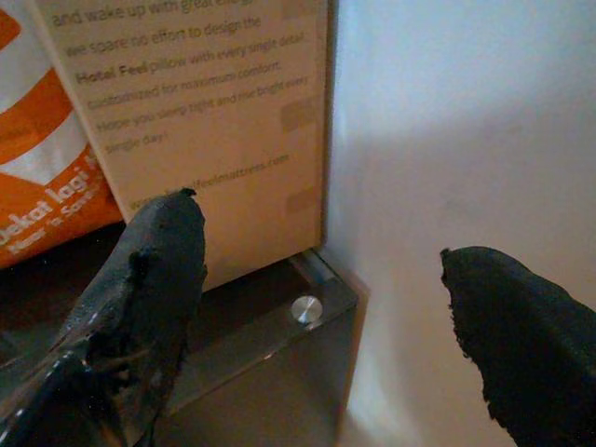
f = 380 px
distance camera the spot at (335, 67)
27.8 cm

The spot at (194, 230) — depth?
8.8 cm

How far does the camera sit from the spot at (252, 318)?
33.5 cm

